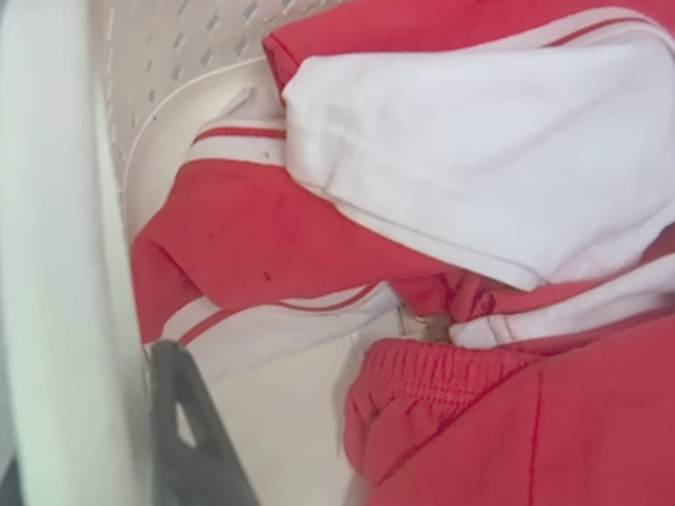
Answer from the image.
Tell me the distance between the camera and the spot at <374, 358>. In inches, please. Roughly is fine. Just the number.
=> 10
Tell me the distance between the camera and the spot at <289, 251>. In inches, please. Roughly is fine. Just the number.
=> 9
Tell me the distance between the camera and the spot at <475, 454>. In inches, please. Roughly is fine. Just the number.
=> 9
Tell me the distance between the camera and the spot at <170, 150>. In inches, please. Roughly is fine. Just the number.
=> 10
